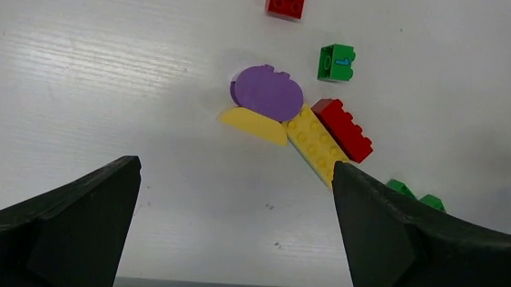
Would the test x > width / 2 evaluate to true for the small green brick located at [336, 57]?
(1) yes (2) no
1
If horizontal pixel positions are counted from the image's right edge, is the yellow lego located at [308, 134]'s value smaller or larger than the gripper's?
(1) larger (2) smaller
2
